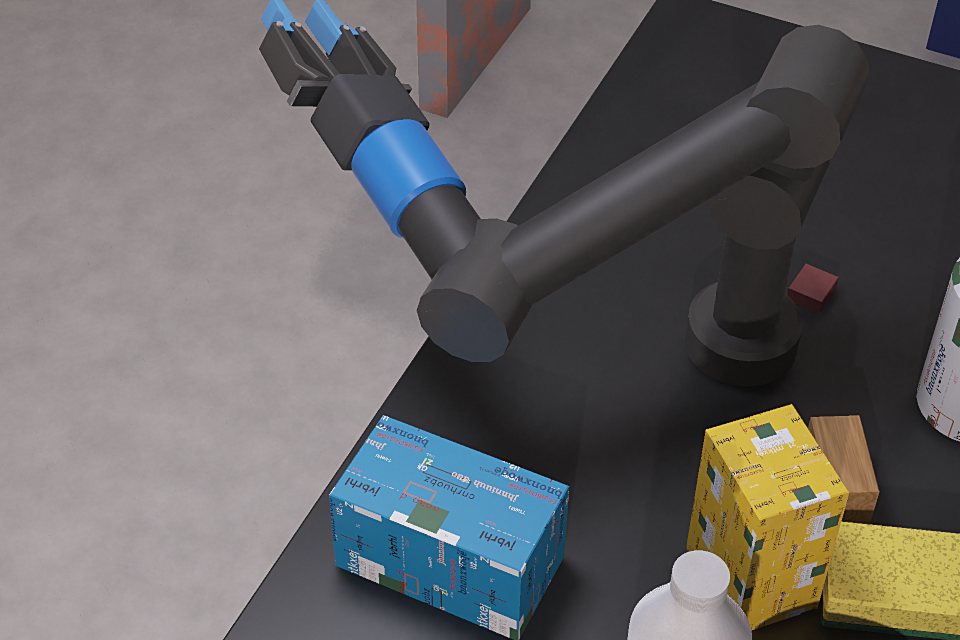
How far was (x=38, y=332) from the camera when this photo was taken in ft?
7.040

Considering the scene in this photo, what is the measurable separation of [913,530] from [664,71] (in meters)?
0.519

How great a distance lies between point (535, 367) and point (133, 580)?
0.836 m

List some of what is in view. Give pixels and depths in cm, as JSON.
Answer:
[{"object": "box", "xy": [449, 526], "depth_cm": 102.9}]

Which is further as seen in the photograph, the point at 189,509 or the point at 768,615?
the point at 189,509

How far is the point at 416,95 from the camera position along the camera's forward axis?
8.102 feet

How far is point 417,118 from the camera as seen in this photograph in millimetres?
1121

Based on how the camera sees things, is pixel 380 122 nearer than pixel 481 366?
Yes

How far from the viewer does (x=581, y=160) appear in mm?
1373

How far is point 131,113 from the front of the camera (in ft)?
7.998

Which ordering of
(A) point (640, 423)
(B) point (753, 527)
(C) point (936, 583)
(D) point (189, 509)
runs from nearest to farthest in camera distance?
(B) point (753, 527) → (C) point (936, 583) → (A) point (640, 423) → (D) point (189, 509)

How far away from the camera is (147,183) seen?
2337 millimetres

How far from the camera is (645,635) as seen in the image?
2.971 ft

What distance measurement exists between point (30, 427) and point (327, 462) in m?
0.366

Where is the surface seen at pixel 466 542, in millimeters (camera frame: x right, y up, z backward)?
(-8, -135, -1021)

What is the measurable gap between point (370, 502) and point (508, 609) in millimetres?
108

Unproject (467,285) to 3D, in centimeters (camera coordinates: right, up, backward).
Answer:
(-0.8, 2.1, -102.0)

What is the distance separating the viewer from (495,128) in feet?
7.942
